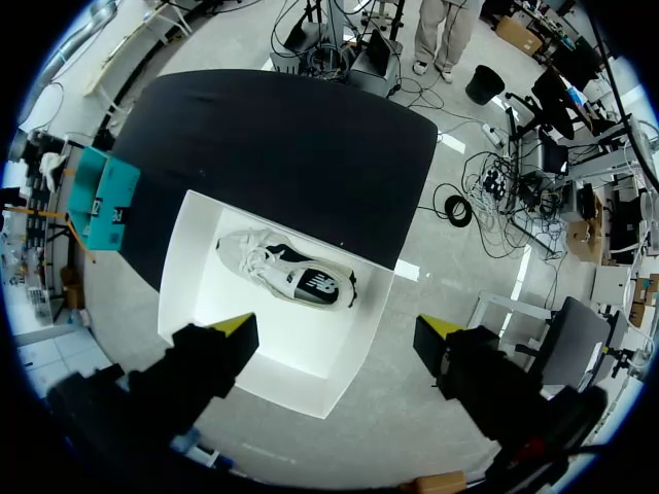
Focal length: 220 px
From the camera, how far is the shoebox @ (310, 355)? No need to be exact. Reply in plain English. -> 44 cm from the camera.
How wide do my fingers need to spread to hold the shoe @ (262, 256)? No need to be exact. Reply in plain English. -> Maybe 9 cm.
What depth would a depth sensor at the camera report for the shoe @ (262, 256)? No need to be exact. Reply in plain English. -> That's 37 cm.
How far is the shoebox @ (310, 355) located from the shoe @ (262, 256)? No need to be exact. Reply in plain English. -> I'd say 25 cm.
